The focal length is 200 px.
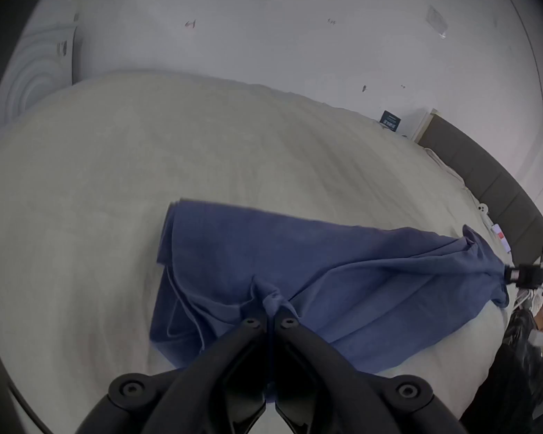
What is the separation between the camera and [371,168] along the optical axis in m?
0.351

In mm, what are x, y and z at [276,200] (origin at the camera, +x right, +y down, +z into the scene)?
(5, -17, 192)

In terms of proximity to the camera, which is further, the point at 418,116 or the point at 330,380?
the point at 418,116

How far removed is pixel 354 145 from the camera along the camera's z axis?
42.4 centimetres

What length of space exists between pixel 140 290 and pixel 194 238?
0.050 m

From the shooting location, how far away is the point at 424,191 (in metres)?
0.411

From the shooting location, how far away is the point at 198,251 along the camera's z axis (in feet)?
0.401

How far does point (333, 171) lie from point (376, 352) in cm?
23.8

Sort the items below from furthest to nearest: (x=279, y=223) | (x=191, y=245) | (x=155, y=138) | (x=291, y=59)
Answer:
1. (x=291, y=59)
2. (x=155, y=138)
3. (x=279, y=223)
4. (x=191, y=245)

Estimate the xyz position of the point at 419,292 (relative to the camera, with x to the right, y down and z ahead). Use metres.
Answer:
(0.141, 0.071, 0.144)

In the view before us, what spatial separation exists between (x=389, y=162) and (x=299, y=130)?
263 millimetres

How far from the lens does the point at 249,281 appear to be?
12.0 cm

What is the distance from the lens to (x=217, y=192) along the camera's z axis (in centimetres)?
17.6

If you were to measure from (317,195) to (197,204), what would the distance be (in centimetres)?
13.4

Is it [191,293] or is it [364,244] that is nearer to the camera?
[191,293]

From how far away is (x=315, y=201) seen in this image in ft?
0.689

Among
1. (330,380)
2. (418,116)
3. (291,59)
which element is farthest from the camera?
(418,116)

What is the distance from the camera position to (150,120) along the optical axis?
24.1cm

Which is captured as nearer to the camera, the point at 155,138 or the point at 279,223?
the point at 279,223

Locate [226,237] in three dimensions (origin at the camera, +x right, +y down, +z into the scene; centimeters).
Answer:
(-3.1, 1.4, 13.5)

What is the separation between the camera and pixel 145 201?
0.143 meters

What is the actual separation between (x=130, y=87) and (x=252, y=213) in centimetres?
54.5

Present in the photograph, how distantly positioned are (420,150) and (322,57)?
30.63 inches
